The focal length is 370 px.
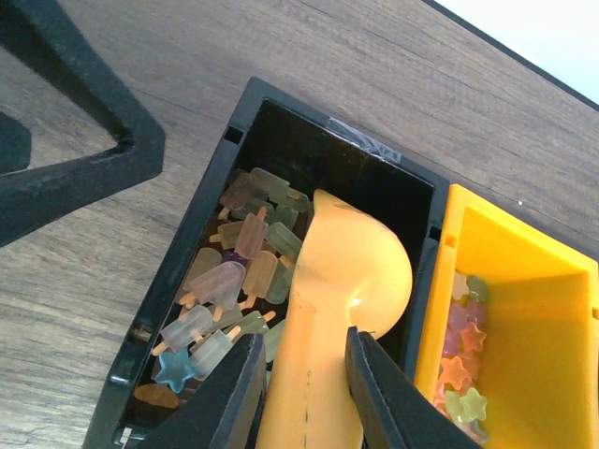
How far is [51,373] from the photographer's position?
0.18 m

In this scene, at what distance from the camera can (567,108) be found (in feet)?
1.31

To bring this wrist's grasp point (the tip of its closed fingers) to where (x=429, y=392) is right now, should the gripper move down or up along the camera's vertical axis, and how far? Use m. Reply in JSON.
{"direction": "down", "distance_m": 0.041}

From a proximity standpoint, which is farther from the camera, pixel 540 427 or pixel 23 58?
pixel 540 427

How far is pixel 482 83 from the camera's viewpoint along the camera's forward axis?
0.36 metres

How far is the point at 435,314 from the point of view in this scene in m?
0.17

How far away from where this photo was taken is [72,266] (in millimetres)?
195

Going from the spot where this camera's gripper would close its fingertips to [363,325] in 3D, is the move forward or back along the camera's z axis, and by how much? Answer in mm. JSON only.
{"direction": "forward", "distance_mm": 31}

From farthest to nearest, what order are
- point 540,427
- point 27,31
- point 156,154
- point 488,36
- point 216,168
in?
point 488,36, point 540,427, point 216,168, point 156,154, point 27,31

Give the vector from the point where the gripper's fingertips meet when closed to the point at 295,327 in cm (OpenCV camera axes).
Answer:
(-0.2, -0.5, 1.0)

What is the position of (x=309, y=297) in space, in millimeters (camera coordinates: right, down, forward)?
(4, 24, 118)

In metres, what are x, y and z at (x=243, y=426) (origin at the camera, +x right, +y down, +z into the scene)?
(-0.011, 0.040, 0.073)

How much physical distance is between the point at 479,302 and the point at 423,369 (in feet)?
0.47

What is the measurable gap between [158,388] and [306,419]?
0.14 meters

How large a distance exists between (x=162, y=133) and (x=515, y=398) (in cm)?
25.9

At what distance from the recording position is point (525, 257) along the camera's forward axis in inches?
9.07

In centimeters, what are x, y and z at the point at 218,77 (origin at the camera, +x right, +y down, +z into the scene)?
(-5.5, -10.3, 25.5)

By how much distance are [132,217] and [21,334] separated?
0.08 m

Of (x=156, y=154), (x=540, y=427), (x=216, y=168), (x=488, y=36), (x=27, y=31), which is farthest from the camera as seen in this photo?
(x=488, y=36)

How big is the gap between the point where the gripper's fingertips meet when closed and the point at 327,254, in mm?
50

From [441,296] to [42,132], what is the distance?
235mm

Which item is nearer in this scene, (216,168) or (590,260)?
(216,168)

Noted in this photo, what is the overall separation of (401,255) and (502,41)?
1.313ft

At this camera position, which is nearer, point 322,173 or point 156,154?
point 156,154

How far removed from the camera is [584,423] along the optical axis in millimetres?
194

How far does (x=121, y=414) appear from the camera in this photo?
128mm

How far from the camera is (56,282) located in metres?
0.19
